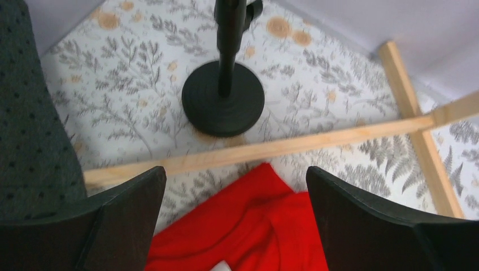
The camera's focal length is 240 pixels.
With respect to the fingers, the stand at <223, 93> is located on the left.
The approach depth from the fingertips to the stand at <223, 93> is about 0.16 metres.
